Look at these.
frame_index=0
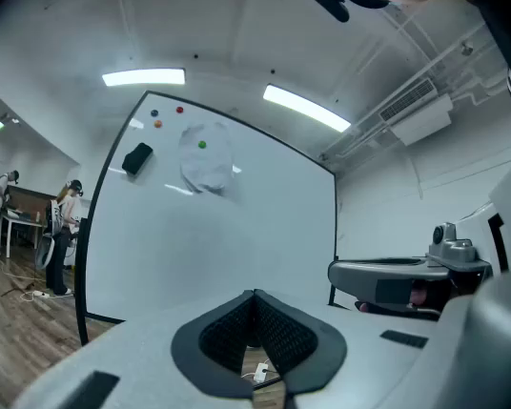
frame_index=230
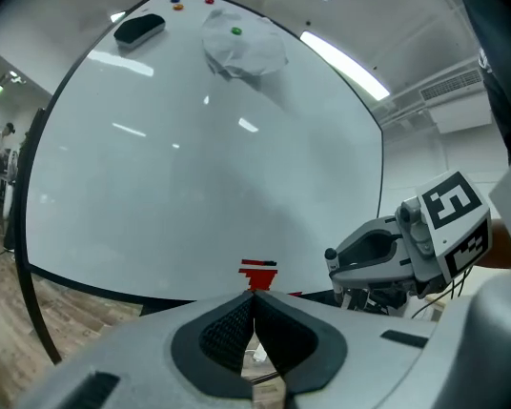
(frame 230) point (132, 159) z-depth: 19 cm
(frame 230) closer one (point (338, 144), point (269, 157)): point (269, 157)
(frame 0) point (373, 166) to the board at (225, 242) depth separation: 186 cm
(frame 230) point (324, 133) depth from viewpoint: 41 cm
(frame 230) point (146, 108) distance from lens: 20 cm
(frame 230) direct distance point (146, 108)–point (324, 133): 46 cm
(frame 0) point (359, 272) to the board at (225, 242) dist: 50 cm
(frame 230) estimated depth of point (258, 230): 31 cm
